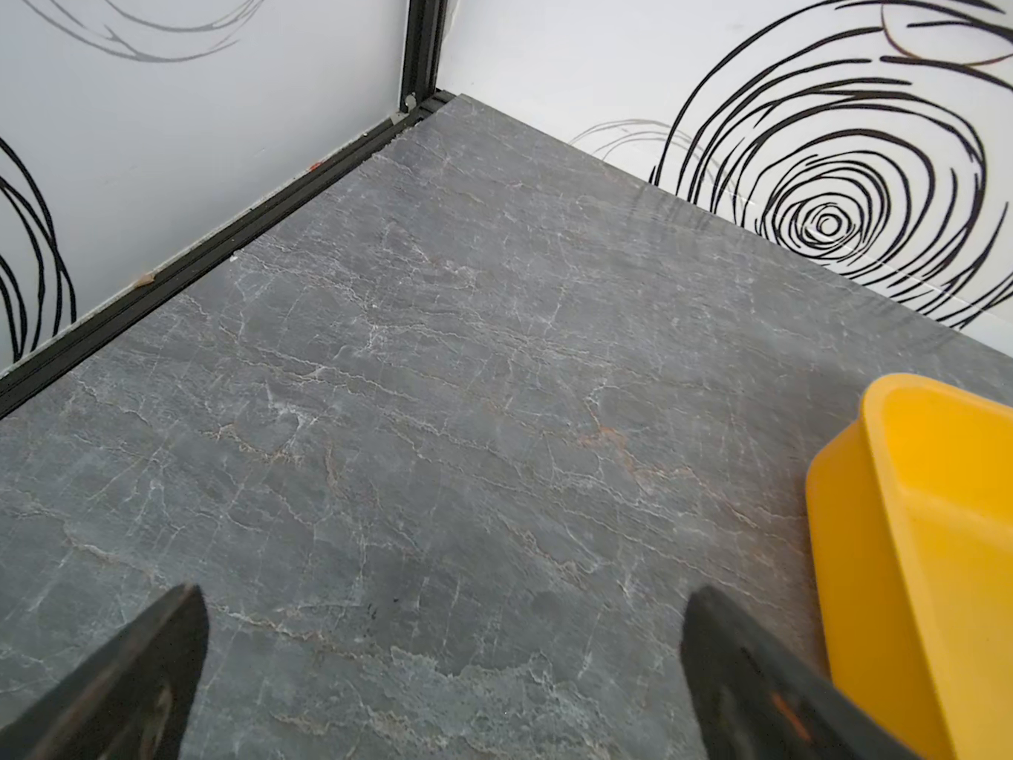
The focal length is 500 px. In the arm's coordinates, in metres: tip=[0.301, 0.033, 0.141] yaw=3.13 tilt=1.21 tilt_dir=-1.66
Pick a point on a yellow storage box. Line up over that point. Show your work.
Yellow storage box: at (987, 523)
Where the gripper would land: (375, 701)
Offset right in the image ≈ 0.349 m
Offset up in the image ≈ 0.084 m
Image right, in the arm's axes = (cos(yaw), sin(yaw)) = (cos(3.13), sin(3.13)) = (-1.000, 0.012)
Image up, in the arm's axes = (-sin(yaw), cos(yaw)) = (-0.012, -1.000)
Move = offset right × image right + offset up × image up = 0.349 × (-1.000, 0.012) + 0.084 × (-0.012, -1.000) = (-0.350, -0.080) m
Target = tip + move = (0.301, 0.033) + (-0.350, -0.080) = (-0.049, -0.047) m
Length of the move = √((-0.350)² + (-0.080)²) = 0.359 m
Lined up before moving (within 0.02 m)? 0.359 ≥ 0.02, so no
